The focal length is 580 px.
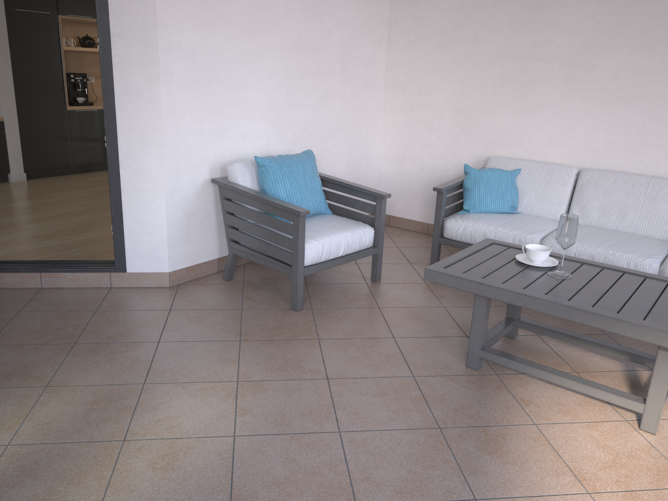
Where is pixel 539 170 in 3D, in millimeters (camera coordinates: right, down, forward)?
(1458, -566, 4099)

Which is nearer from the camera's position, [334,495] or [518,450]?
[334,495]

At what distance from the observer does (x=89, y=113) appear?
7352 mm

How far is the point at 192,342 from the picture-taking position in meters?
2.89

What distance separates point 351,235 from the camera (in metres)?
3.53

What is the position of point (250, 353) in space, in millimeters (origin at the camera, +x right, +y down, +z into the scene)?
(-407, 501, 2806)

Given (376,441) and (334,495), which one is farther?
(376,441)

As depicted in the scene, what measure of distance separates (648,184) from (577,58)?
100cm

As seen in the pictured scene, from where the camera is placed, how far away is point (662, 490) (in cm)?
199

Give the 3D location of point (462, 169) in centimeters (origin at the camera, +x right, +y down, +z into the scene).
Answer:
(104, -65, 469)

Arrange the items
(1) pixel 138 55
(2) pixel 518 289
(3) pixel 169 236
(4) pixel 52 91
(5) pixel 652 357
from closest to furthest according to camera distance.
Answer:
(2) pixel 518 289 < (5) pixel 652 357 < (1) pixel 138 55 < (3) pixel 169 236 < (4) pixel 52 91

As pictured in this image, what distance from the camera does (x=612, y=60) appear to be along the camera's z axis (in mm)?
3862

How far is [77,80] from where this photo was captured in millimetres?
7256

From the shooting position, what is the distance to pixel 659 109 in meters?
3.75

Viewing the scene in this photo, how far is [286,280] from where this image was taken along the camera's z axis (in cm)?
379

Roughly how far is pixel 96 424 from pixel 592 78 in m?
3.69

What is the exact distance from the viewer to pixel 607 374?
109 inches

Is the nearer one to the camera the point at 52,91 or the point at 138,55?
the point at 138,55

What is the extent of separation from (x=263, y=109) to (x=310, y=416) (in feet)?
7.47

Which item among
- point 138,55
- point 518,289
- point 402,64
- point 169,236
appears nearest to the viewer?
point 518,289

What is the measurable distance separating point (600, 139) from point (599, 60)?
0.53 m

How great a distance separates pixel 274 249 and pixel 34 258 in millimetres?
2094

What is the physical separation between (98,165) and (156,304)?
503 cm
